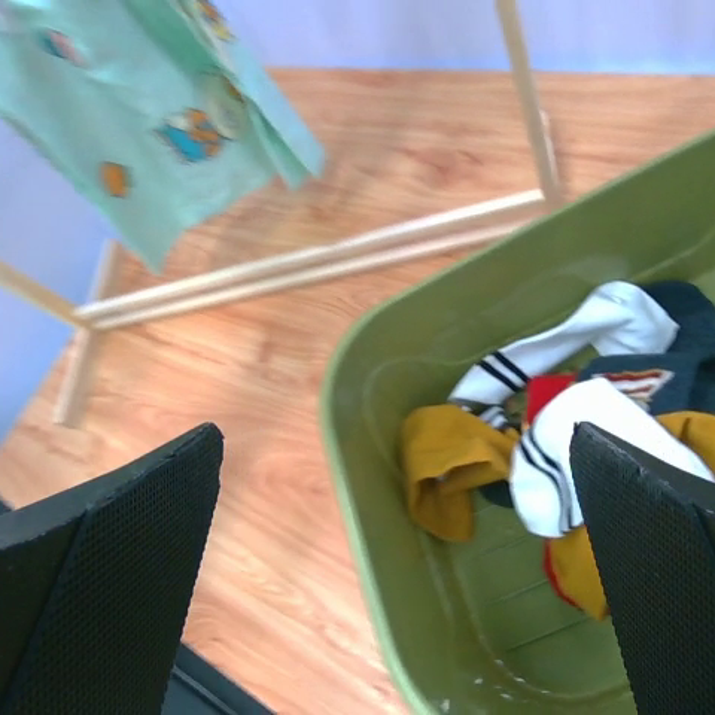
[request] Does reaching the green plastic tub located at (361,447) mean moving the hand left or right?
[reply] left
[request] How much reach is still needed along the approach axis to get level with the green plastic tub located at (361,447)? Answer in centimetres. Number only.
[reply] 12.2
